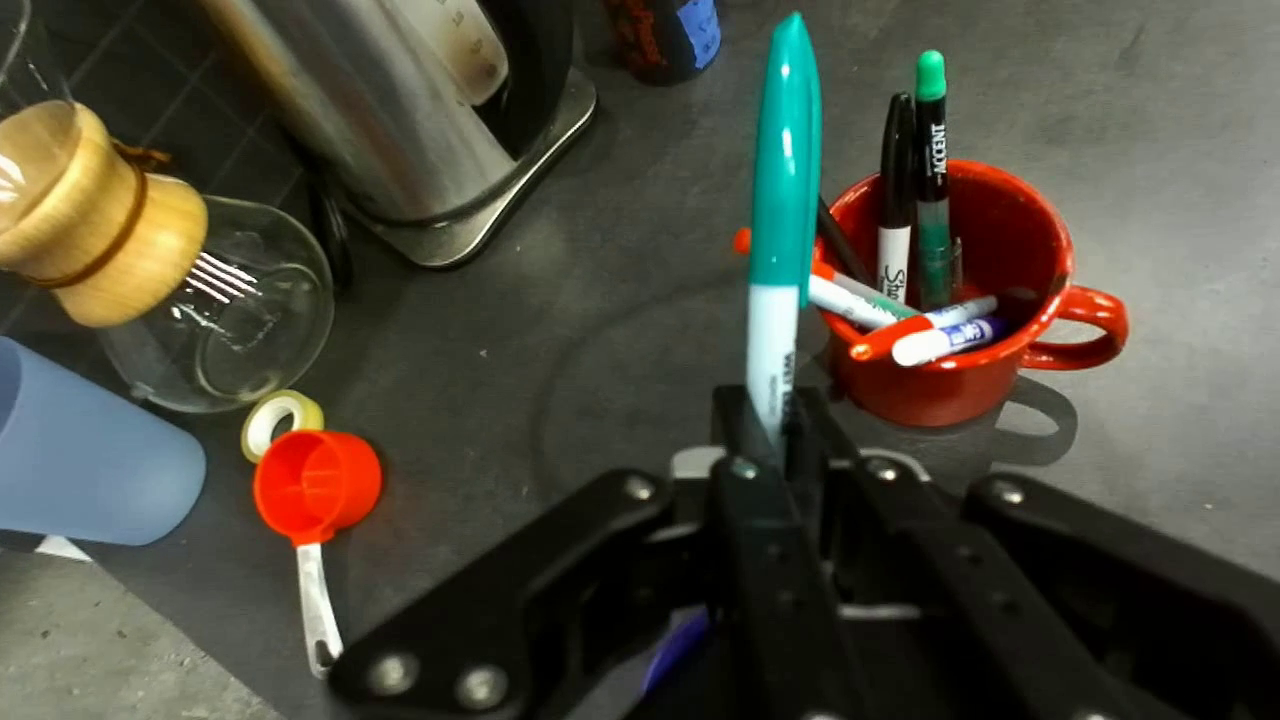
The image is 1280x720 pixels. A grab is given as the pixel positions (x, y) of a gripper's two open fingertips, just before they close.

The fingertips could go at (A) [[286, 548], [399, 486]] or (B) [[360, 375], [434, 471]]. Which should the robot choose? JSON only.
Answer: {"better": "A", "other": "misses"}

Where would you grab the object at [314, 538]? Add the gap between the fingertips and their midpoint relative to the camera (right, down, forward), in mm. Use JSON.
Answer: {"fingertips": [[266, 533], [410, 489]], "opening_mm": 90, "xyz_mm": [-164, 82, 395]}

